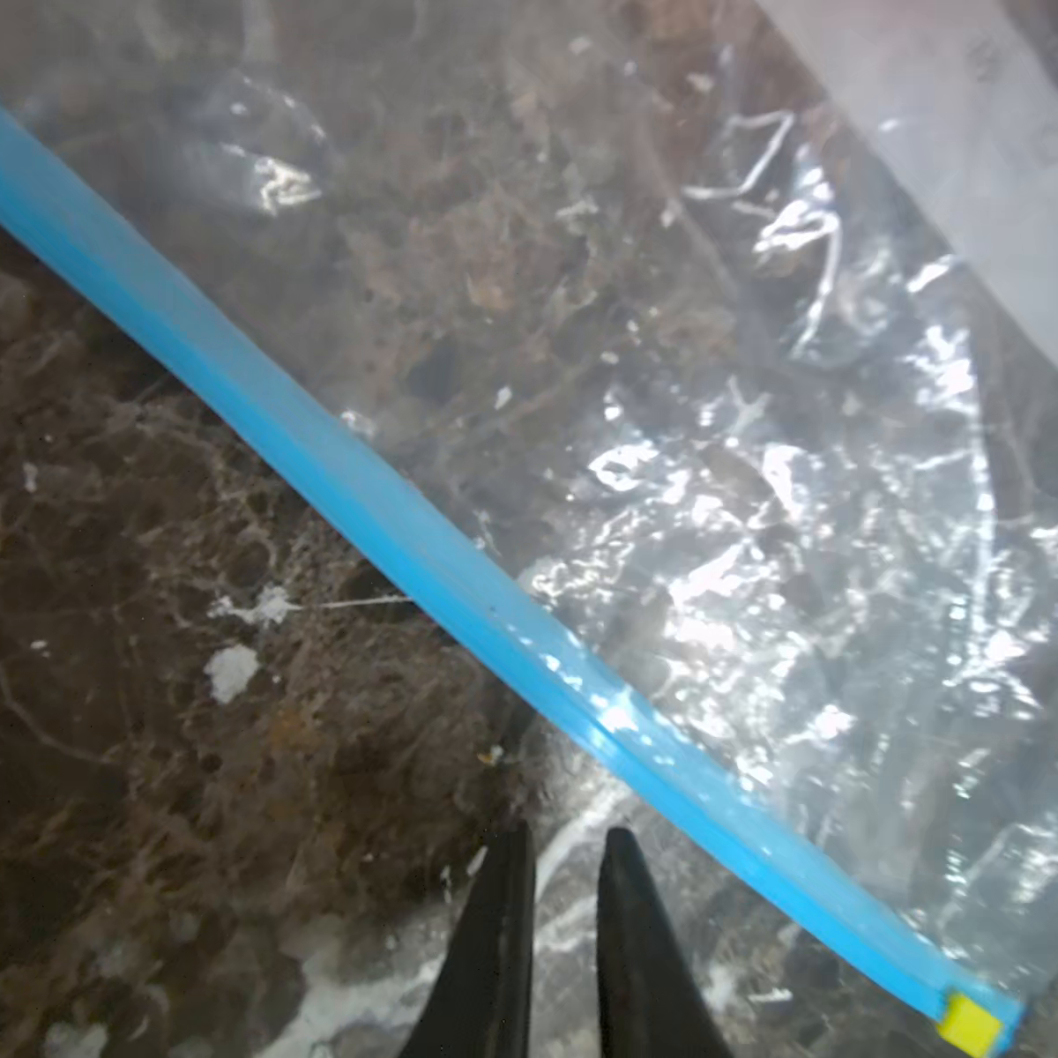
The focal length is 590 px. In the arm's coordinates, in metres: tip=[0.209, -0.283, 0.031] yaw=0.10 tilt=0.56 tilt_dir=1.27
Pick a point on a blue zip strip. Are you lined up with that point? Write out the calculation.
Blue zip strip: at (308, 441)
Going straight down, the gripper lands at: (534, 802)
Offset right in the image ≈ -0.043 m
Offset up in the image ≈ 0.066 m
Image right, in the arm's axes = (cos(yaw), sin(yaw)) = (cos(0.10), sin(0.10)) = (0.995, 0.100)
Image up, in the arm's axes = (-sin(yaw), cos(yaw)) = (-0.100, 0.995)
Move = offset right · image right + offset up · image up = -0.043 · (0.995, 0.100) + 0.066 · (-0.100, 0.995) = (-0.049, 0.061) m
New position = tip + move = (0.209, -0.283) + (-0.049, 0.061) = (0.160, -0.222) m
Distance to move = √((-0.049)² + 0.061²) = 0.078 m
Lined up (within 0.02 m)? 0.078 ≥ 0.02, so no
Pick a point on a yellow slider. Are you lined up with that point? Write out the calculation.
Yellow slider: at (964, 1020)
Going straight down, the gripper lands at: (534, 802)
Offset right in the image ≈ 0.101 m
Offset up in the image ≈ -0.055 m
Image right, in the arm's axes = (cos(yaw), sin(yaw)) = (cos(0.10), sin(0.10)) = (0.995, 0.100)
Image up, in the arm's axes = (-sin(yaw), cos(yaw)) = (-0.100, 0.995)
Move = offset right · image right + offset up · image up = 0.101 · (0.995, 0.100) + (-0.055) · (-0.100, 0.995) = (0.106, -0.045) m
New position = tip + move = (0.209, -0.283) + (0.106, -0.045) = (0.315, -0.328) m
Distance to move = √(0.106² + (-0.045)²) = 0.115 m
Lined up (within 0.02 m)? 0.115 ≥ 0.02, so no
